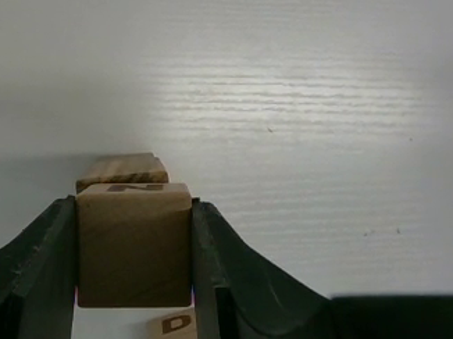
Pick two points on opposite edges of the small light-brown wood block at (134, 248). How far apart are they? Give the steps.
Real size ≈ 3.2 cm
Opposite edges: (134, 185), (134, 306)
Size in pixels = 306 − 185 = 121 px
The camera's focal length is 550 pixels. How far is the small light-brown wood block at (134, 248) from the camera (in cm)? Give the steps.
Distance from the camera = focal length × real size / size in pixels = 550 × 3.2 / 121 = 14.5 cm
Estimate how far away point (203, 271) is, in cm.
10.8
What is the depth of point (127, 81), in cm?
28.9
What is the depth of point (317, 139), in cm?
29.6
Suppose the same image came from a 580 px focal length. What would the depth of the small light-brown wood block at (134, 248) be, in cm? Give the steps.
Distance from the camera = focal length × real size / size in pixels = 580 × 3.2 / 121 = 15.3 cm
